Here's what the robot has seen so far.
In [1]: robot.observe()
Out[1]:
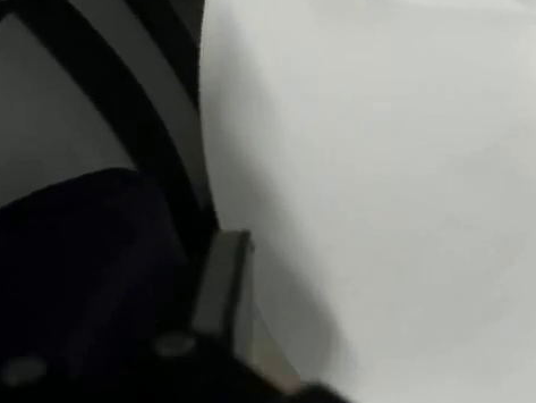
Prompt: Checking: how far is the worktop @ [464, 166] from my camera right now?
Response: 22.2 inches

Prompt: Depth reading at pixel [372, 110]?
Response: 21.7 inches

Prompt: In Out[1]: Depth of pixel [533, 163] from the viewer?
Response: 21.6 inches

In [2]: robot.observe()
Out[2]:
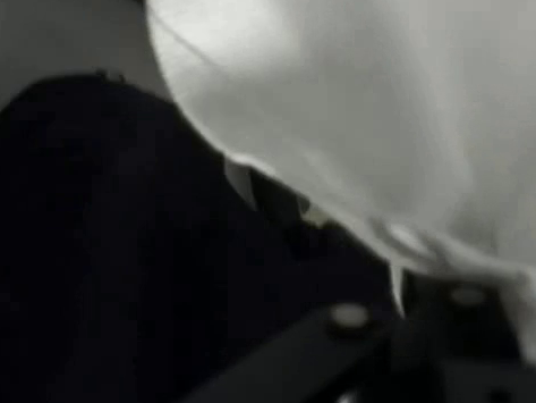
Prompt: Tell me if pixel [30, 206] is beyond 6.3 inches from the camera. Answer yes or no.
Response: yes

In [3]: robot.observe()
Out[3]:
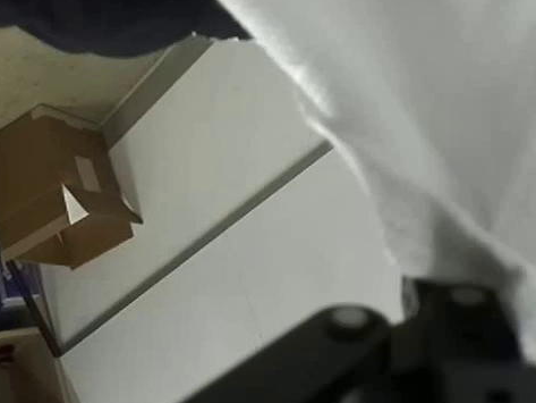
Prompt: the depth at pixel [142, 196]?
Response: 119.6 inches

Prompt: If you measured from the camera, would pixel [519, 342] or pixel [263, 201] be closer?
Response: pixel [519, 342]

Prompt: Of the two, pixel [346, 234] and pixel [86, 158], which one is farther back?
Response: pixel [86, 158]

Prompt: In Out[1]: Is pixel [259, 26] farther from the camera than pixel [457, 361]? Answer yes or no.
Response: no

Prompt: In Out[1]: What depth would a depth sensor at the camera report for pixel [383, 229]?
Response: 24.0 inches

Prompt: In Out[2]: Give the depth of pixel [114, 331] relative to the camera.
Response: 13.0 inches

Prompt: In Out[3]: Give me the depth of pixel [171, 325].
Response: 115.7 inches

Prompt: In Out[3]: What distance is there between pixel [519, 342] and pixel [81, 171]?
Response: 114.5 inches

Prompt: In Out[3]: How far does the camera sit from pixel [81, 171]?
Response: 115.9 inches

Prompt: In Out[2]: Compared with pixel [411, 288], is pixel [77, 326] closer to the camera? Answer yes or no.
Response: no

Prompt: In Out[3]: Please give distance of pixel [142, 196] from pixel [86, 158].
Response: 9.3 inches

